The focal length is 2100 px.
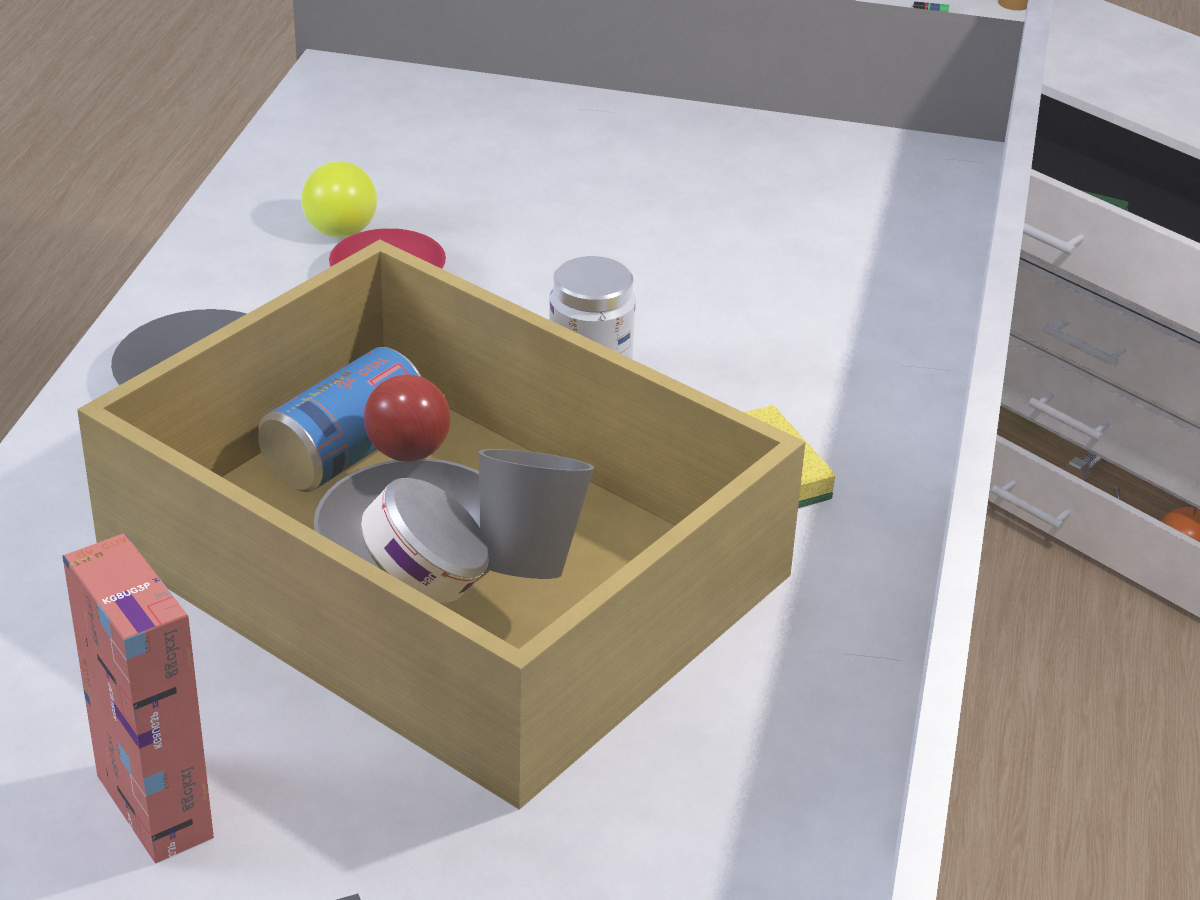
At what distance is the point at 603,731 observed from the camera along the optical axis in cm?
136.7

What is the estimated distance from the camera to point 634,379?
1.498m

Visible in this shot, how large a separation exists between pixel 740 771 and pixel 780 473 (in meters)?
0.207

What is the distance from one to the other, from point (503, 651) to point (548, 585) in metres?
0.232

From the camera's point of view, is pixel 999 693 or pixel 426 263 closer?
pixel 426 263

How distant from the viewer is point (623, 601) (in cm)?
131.5

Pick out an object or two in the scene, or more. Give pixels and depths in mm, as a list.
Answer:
- box (140,695): 1190 mm
- cup (530,510): 1381 mm

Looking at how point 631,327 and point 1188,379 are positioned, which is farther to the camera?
point 1188,379

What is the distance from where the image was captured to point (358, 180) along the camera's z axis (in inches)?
71.79

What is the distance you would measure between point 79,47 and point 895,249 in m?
2.250

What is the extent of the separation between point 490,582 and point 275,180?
0.608 m

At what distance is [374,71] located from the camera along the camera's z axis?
2118 millimetres

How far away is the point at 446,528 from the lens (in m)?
1.373

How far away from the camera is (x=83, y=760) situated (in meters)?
1.338

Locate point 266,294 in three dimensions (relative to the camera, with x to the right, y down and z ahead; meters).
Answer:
(-0.283, -0.132, 1.782)

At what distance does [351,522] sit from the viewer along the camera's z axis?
1507 mm

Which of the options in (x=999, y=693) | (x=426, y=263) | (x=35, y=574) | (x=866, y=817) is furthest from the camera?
(x=999, y=693)

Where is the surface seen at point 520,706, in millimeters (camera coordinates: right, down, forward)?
(-48, 154, 1263)
